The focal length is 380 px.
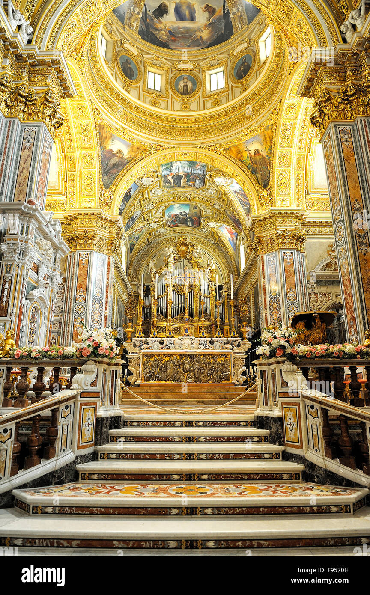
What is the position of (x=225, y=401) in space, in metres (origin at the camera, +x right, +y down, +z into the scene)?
(0.96, 2.47, 9.10)

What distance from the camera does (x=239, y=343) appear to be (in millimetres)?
12867

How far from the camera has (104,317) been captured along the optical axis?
45.0 ft

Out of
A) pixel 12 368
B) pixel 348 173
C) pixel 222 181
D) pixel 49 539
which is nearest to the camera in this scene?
pixel 49 539

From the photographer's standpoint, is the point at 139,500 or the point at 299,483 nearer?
the point at 139,500

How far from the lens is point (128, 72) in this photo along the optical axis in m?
14.4

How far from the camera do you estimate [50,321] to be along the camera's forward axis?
8.93 m

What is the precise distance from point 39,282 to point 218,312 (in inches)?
443

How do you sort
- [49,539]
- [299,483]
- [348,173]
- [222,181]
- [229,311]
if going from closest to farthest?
[49,539] < [299,483] < [348,173] < [222,181] < [229,311]

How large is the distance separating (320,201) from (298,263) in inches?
109

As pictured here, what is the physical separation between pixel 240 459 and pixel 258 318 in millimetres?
12577

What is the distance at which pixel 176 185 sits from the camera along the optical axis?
19141mm

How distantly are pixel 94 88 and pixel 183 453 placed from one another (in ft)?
40.6

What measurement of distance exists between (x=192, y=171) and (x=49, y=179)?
6.67 m

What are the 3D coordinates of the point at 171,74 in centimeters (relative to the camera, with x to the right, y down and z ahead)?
(-53, -900, 1550)

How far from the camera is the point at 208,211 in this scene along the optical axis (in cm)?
2184

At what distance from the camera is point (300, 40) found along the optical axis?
30.1 feet

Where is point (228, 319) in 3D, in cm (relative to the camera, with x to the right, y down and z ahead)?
(244, 125, 2180)

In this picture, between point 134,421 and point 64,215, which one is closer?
point 134,421

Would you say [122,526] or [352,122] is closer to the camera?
[122,526]

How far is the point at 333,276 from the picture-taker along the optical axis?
1396cm

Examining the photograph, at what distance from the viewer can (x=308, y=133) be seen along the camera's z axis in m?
13.7

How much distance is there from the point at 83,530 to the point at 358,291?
229 inches
